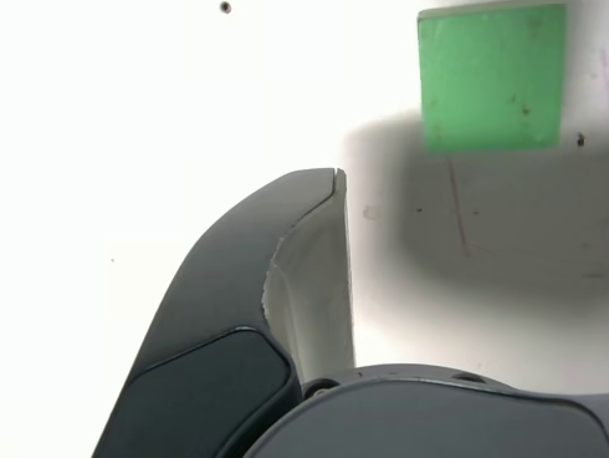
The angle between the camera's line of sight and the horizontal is 60°.
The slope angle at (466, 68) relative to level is 2°.
